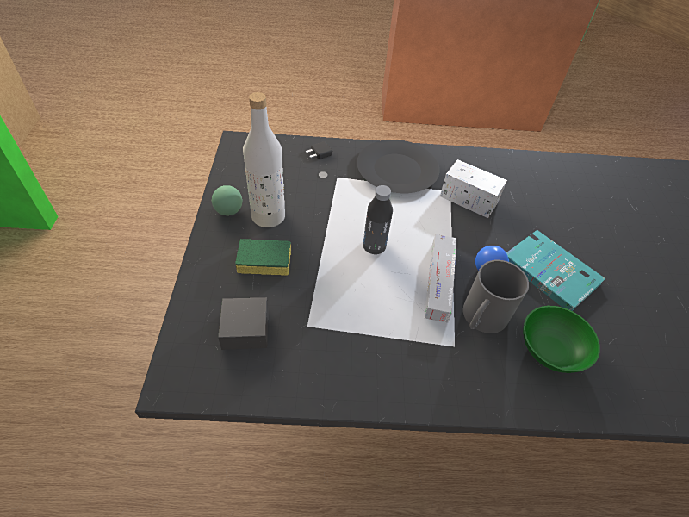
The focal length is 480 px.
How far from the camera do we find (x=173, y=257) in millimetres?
1839

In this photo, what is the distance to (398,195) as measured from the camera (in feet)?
3.796

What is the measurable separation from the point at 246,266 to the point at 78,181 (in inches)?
59.43

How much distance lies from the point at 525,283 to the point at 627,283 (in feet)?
1.038

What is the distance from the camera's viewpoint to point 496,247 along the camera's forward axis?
0.978m

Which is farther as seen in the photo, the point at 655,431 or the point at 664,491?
the point at 664,491

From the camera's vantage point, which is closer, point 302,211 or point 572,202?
point 302,211

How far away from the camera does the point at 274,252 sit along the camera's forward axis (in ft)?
3.213

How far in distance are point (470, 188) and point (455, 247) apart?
171 millimetres

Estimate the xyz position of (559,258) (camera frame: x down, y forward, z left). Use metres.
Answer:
(-0.001, 1.031, -0.464)

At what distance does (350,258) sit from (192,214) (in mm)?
1178

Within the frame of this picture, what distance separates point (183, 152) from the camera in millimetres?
2235

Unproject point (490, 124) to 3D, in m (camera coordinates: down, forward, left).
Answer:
(-0.696, 2.481, -0.758)

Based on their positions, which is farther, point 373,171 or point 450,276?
point 373,171

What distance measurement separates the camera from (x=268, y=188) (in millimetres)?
977

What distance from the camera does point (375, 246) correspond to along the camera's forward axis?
101.1 centimetres

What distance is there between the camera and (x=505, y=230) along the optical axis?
1.102 meters
